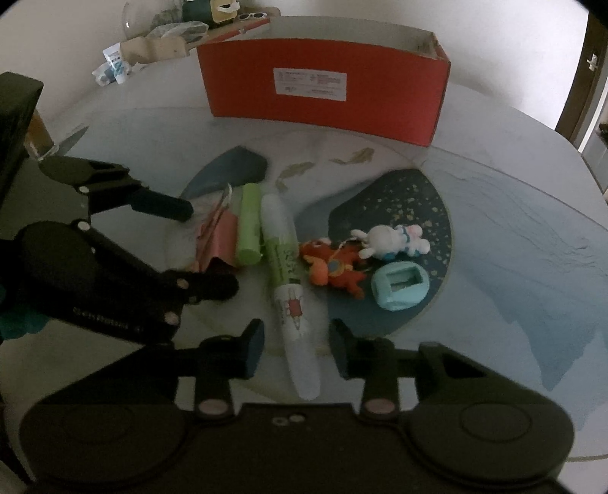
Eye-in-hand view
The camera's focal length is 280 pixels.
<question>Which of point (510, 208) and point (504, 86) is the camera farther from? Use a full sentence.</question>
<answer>Between point (510, 208) and point (504, 86), the more distant from the lens is point (504, 86).</answer>
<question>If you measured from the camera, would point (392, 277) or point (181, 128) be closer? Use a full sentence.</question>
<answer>Measured from the camera, the closer of point (392, 277) and point (181, 128) is point (392, 277).</answer>
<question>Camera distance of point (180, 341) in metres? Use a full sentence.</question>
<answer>Point (180, 341) sits 0.165m from the camera.</answer>
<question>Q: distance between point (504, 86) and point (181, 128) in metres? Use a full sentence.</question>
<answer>The real-world distance between point (504, 86) and point (181, 128) is approximately 1.167m.</answer>
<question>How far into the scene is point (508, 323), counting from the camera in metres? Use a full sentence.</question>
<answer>Point (508, 323) lies at roughly 0.157m from the camera.</answer>
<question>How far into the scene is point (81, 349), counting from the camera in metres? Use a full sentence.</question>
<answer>The distance from the camera to point (81, 349) is 0.162m.</answer>
